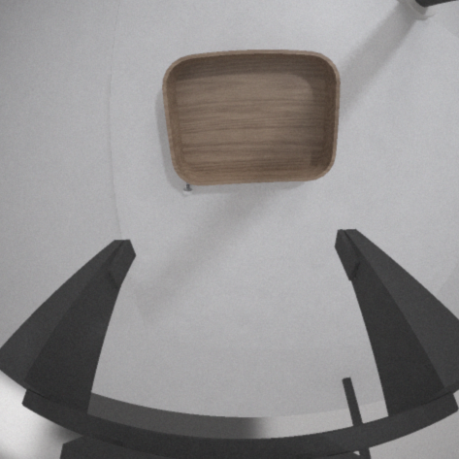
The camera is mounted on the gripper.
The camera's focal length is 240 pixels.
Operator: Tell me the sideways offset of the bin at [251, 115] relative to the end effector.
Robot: Right by 0.014 m.
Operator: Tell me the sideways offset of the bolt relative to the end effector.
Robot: Left by 0.110 m.
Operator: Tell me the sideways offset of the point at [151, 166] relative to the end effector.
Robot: Left by 0.180 m.
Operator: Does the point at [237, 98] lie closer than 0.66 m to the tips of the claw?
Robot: Yes.
